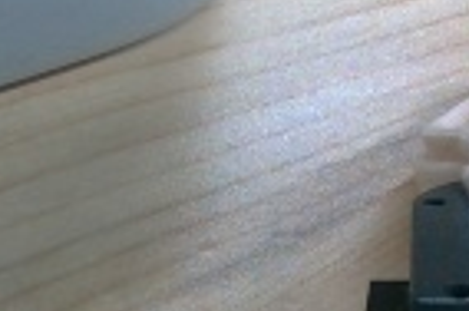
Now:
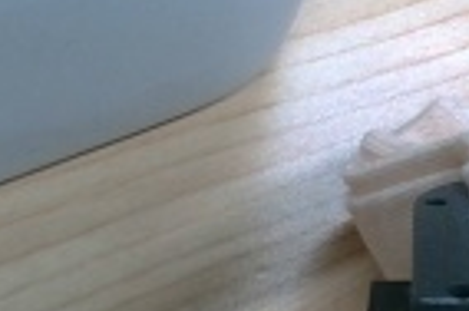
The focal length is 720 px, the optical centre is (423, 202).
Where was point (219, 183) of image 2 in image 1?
[152, 140]
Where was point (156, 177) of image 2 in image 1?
[71, 130]
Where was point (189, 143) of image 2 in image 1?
[114, 90]
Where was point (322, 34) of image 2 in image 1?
out of view
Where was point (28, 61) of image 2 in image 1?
out of view
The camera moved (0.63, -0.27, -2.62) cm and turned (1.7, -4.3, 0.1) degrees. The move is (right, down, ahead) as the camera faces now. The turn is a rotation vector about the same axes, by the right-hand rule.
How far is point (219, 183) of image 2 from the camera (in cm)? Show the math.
Same point in image 1: (152, 140)
Lens distortion: small
With the camera's turn undone = (152, 140) rotated by (-1.7, 4.3, -0.1) degrees = (213, 163)
Shift in y = 163 − 183 = -20 px
Pixels from centre = 163 − 202 = -39 px
Depth = (focal length × move down − pixels from centre × move ahead) / shift = (720 × (-0.27) − (-39) × (-2.62)) / (-20) = (-194.4 − 102.18) / (-20) = -296.58 / (-20) = 14.8 cm
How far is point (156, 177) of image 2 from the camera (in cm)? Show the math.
Same point in image 1: (71, 130)
Lens distortion: small
With the camera's turn undone = (71, 130) rotated by (-1.7, 4.3, -0.1) degrees = (136, 154)
Shift in y = 154 − 177 = -23 px
Pixels from centre = 154 − 202 = -48 px
Depth = (focal length × move down − pixels from centre × move ahead) / shift = (720 × (-0.27) − (-48) × (-2.62)) / (-23) = (-194.4 − 125.76) / (-23) = -320.16 / (-23) = 13.9 cm
